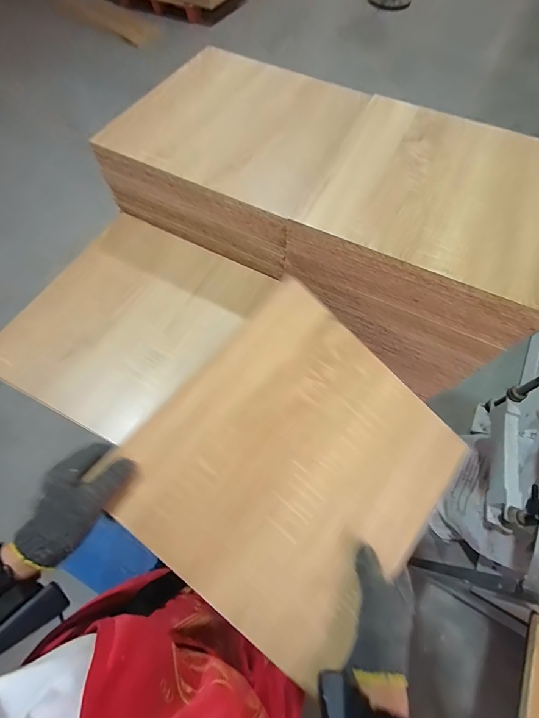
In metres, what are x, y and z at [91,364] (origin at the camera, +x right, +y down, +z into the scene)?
(-0.277, 0.008, 0.526)

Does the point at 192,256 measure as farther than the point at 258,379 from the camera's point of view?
Yes

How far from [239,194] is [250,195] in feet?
0.062

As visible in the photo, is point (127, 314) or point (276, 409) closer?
point (276, 409)

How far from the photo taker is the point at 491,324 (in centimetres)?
46.9

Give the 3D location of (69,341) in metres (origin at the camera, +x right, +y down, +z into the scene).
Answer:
(-0.319, -0.028, 0.539)

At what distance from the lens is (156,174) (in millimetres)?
543

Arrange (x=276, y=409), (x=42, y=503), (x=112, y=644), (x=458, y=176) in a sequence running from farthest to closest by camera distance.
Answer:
(x=458, y=176), (x=276, y=409), (x=42, y=503), (x=112, y=644)

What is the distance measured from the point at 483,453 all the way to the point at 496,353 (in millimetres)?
888

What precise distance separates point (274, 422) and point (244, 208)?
32.1 centimetres

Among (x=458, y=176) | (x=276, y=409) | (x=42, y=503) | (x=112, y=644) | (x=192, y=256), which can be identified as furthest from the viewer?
(x=192, y=256)

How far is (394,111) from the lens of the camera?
611 millimetres

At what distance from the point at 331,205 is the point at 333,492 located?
0.401 metres

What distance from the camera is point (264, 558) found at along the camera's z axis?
0.404m

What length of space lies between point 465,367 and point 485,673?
118.7 centimetres

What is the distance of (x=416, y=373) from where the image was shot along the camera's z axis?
65.6cm

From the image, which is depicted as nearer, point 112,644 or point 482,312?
point 112,644

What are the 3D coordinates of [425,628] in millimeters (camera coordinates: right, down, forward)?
(572, 984, 1235)

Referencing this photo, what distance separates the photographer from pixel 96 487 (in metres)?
0.357

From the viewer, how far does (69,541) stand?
345 mm

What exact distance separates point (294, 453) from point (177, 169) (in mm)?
464

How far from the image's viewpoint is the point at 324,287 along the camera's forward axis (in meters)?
0.567

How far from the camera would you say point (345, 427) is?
1.494 feet
